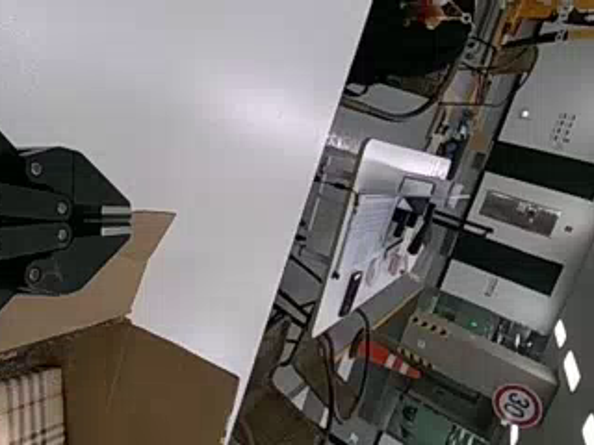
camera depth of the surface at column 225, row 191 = 0.421 metres
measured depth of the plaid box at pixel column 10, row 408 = 0.277 metres
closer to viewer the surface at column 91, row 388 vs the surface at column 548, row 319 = the surface at column 91, row 388
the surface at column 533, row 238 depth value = 7.878 metres
